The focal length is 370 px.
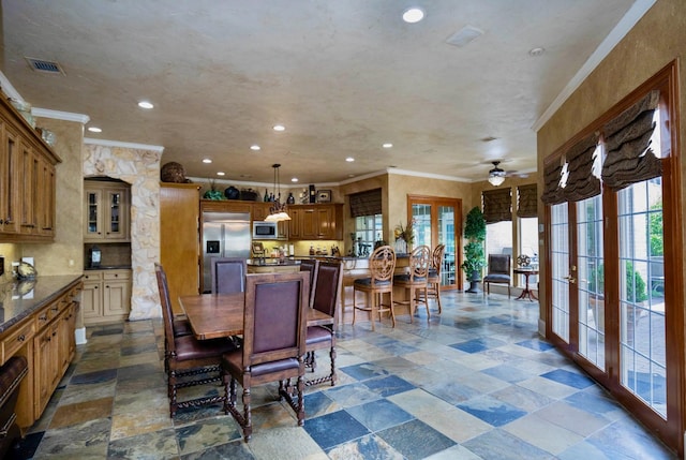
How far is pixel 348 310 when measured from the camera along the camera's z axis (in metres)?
5.71

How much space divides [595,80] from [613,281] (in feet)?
5.44

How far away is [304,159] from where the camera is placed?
6.75 meters

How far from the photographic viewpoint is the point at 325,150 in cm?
614

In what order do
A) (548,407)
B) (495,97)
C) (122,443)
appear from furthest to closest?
1. (495,97)
2. (548,407)
3. (122,443)

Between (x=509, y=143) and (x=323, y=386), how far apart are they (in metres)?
4.68

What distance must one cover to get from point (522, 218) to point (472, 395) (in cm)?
610

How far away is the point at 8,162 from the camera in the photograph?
2.88 metres

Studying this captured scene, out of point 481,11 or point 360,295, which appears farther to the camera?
point 360,295

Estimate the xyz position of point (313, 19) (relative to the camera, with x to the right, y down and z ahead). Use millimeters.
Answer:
(-199, -1421, 2500)

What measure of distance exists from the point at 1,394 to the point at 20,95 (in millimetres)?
3375

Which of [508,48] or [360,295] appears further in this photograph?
[360,295]

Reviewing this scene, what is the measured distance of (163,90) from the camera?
3.64 meters

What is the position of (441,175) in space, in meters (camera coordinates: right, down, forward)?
(2.27, -1.26, 8.55)

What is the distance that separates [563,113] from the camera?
3885 millimetres

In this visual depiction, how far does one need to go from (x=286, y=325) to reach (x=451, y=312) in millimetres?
4610

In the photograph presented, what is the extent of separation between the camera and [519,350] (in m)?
4.22

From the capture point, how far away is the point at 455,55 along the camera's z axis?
300cm

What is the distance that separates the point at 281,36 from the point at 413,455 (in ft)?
9.60

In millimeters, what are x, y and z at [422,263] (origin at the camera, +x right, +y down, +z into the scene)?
(1276, 531, 5906)

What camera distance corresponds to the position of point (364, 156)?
6.57 metres

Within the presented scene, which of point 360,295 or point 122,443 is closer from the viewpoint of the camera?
point 122,443

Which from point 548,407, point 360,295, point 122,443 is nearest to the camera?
point 122,443
